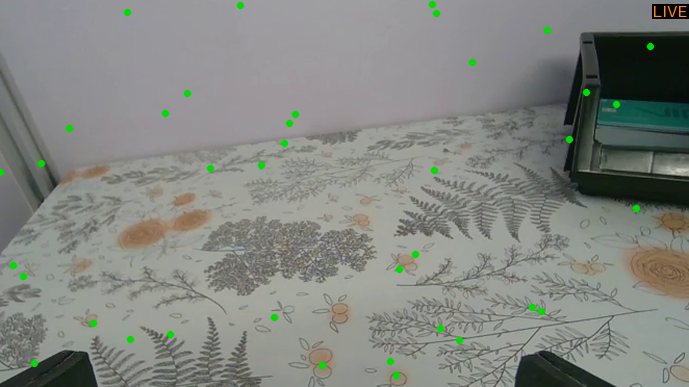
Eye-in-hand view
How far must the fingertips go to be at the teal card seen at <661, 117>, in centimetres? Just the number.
42.6
